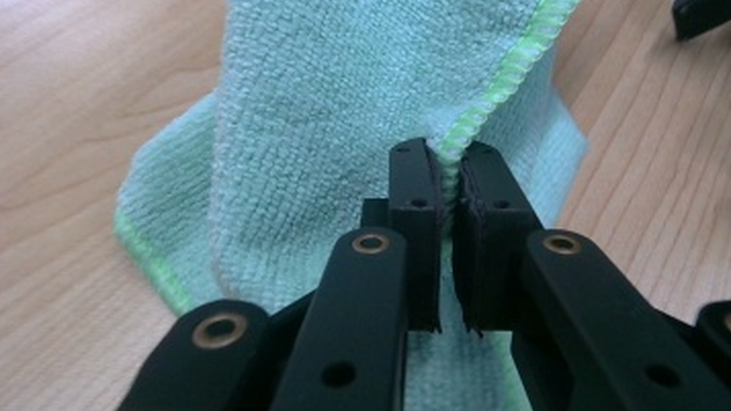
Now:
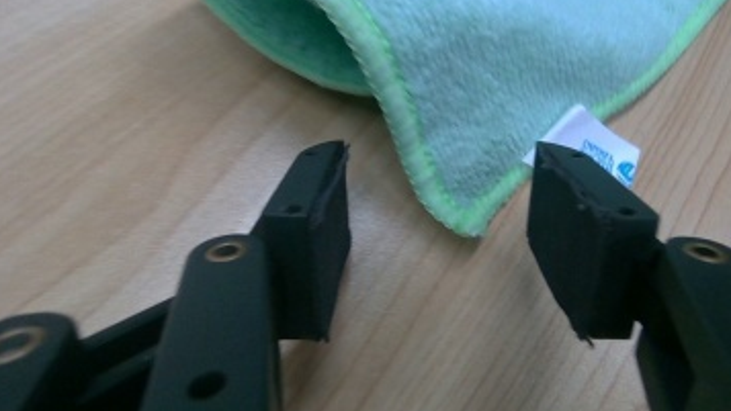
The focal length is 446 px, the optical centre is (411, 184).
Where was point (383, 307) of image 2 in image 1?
out of view
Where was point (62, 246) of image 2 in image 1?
out of view
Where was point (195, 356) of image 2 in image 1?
on the gripper
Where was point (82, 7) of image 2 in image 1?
out of view
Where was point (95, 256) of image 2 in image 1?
out of view
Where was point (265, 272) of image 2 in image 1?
on the gripper
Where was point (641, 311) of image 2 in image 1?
on the gripper
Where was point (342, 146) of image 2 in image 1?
on the gripper
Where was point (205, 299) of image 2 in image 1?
on the gripper
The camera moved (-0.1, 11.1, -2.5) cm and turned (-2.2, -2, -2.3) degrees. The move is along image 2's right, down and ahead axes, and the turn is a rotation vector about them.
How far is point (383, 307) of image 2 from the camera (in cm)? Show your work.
In image 1: out of view, so can't triangulate
Depth by eye ≈ 10.6 cm
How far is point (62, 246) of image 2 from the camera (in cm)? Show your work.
In image 1: out of view, so can't triangulate
Depth by eye ≈ 10.0 cm
